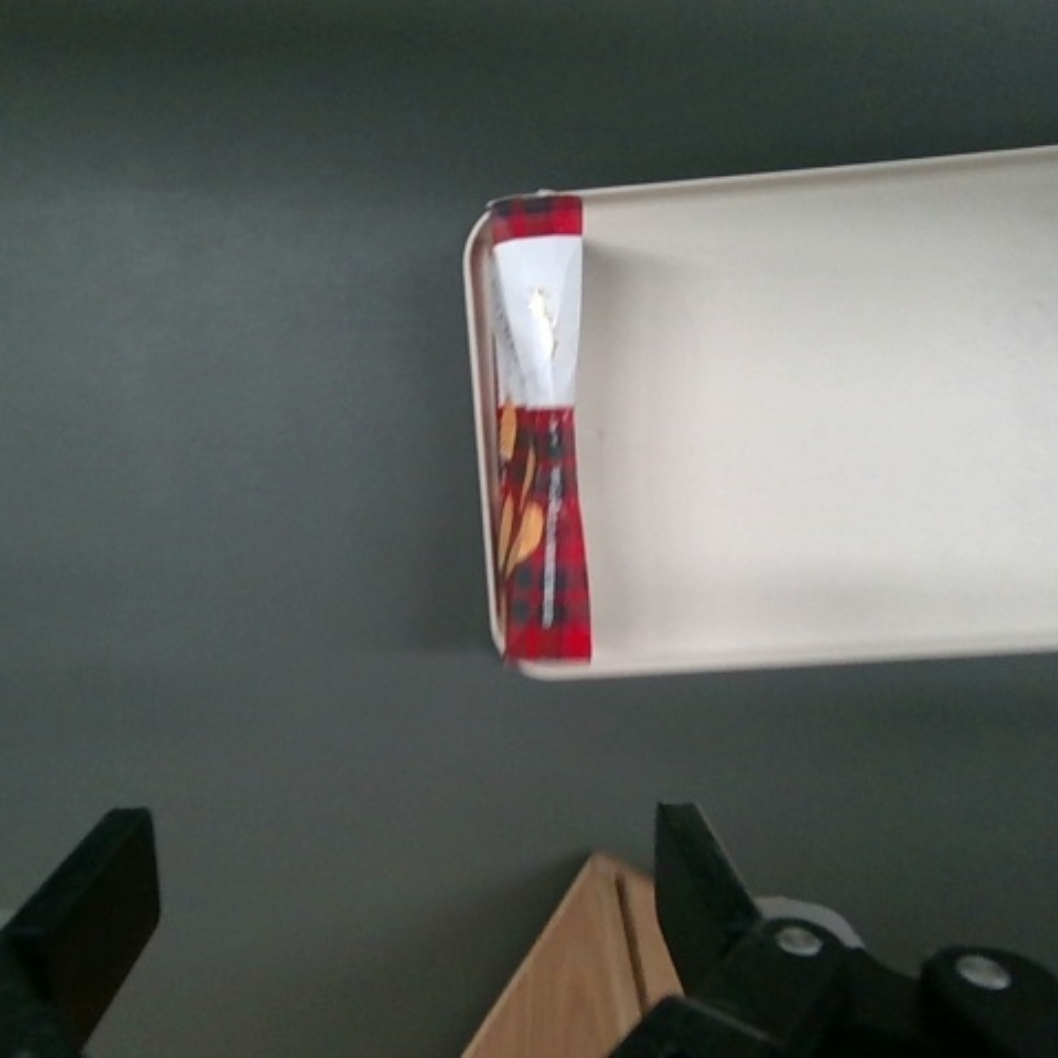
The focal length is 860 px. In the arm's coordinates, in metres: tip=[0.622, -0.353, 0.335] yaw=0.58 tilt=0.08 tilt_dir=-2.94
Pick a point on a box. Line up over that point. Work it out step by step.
Box: at (541, 497)
Where the gripper would land: (479, 551)
Offset right in the picture: about 0.033 m
Offset up in the picture: about 0.039 m
Picture right, in the arm's axes = (cos(yaw), sin(yaw)) = (cos(0.58), sin(0.58)) = (0.836, 0.548)
Picture up, in the arm's axes = (-sin(yaw), cos(yaw)) = (-0.548, 0.836)
Move = offset right * picture right + offset up * picture up = 0.033 * (0.836, 0.548) + 0.039 * (-0.548, 0.836) = (0.006, 0.051) m
Target = tip + move = (0.622, -0.353) + (0.006, 0.051) = (0.628, -0.302) m
Length of the move = sqrt(0.006^2 + 0.051^2) = 0.051 m
Lined up already (within 0.02 m)? 0.051 >= 0.02, so no
